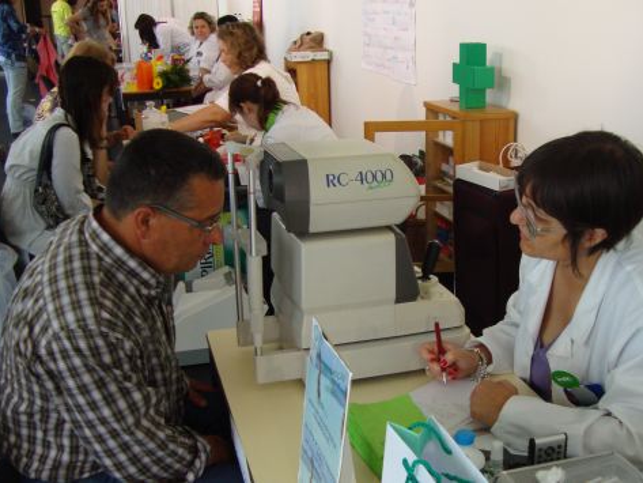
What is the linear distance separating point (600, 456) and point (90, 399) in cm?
78

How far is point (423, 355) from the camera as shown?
142 centimetres

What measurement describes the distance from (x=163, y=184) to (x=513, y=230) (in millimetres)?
1621

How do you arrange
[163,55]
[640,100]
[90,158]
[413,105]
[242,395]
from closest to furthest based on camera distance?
[242,395] < [640,100] < [90,158] < [413,105] < [163,55]

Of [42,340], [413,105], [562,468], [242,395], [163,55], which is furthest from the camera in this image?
[163,55]

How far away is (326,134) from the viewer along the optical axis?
11.0 feet

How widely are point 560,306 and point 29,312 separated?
3.17ft

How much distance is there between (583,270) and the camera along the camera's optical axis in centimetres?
131

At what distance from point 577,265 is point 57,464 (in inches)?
38.9

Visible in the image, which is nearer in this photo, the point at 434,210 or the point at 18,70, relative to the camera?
the point at 434,210

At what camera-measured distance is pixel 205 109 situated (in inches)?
160

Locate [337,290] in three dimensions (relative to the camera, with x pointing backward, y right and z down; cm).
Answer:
(-138, 3, 9)

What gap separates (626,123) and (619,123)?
4 cm

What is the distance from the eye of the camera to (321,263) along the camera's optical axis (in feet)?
4.46

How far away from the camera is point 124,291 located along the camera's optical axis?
1.29m

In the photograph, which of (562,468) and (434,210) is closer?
(562,468)

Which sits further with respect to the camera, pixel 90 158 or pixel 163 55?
pixel 163 55

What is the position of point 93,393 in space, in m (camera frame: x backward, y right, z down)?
(-1.19, -0.37, 0.25)

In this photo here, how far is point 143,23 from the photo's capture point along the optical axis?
763 cm

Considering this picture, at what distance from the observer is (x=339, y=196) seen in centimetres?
135

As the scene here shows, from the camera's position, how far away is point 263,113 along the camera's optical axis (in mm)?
3359

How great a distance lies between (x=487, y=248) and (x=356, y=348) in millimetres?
1387

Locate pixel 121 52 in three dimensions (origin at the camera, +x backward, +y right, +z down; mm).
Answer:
(-9400, -2540, -2412)
